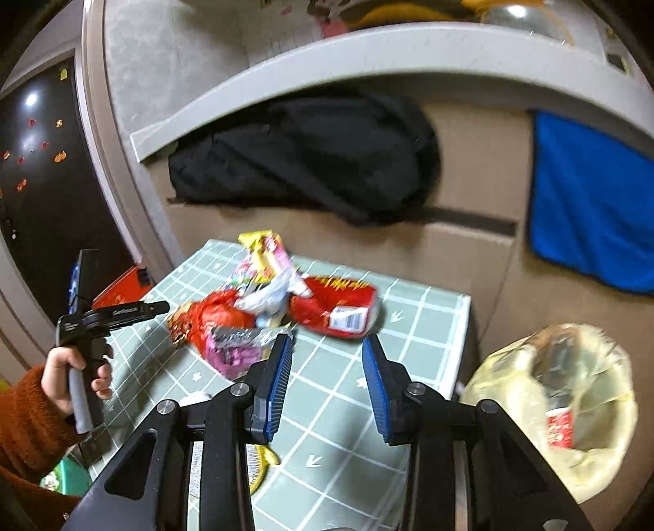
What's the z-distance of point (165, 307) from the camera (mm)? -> 321 millimeters from the camera.
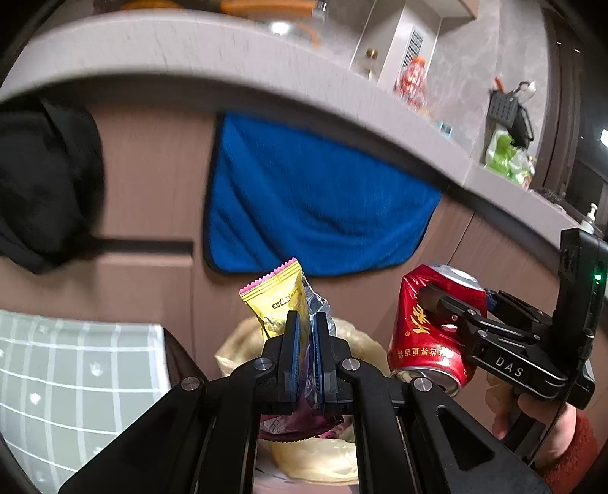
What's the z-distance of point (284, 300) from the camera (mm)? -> 132 millimeters from the camera.
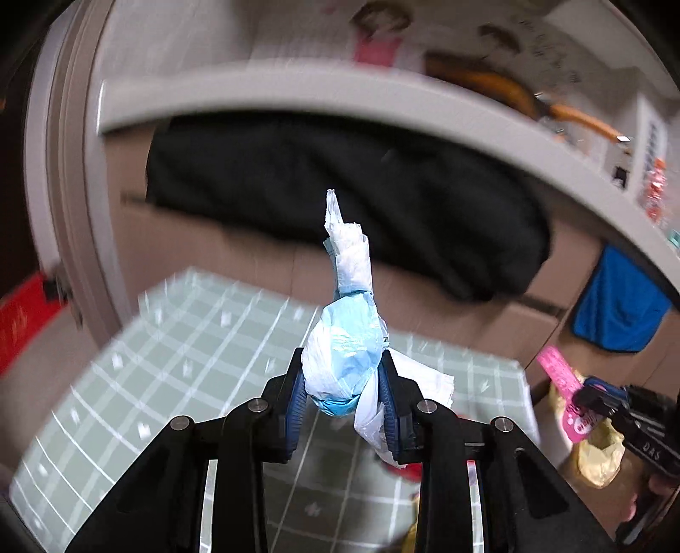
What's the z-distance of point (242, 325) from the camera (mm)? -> 337 millimeters from the camera.
